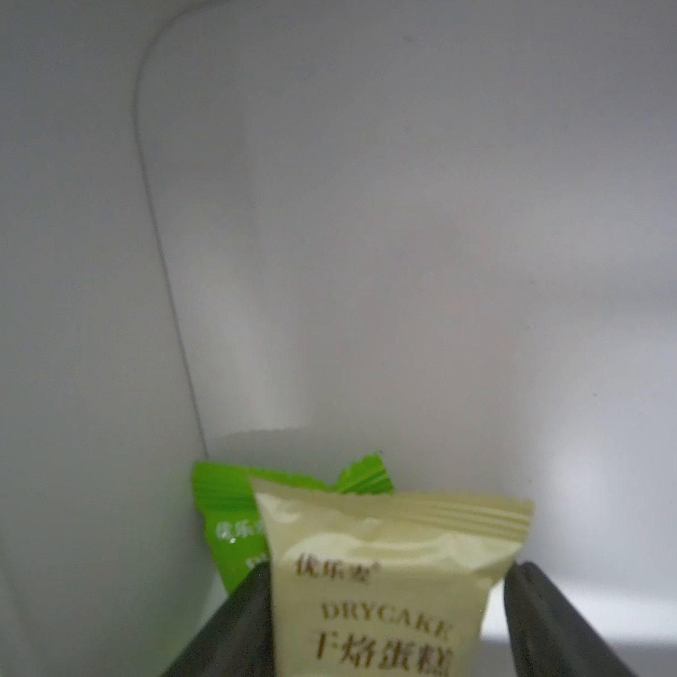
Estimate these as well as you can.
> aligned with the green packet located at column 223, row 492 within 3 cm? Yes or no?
no
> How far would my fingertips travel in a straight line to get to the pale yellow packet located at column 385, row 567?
About 1.2 in from the pale yellow packet located at column 385, row 567.
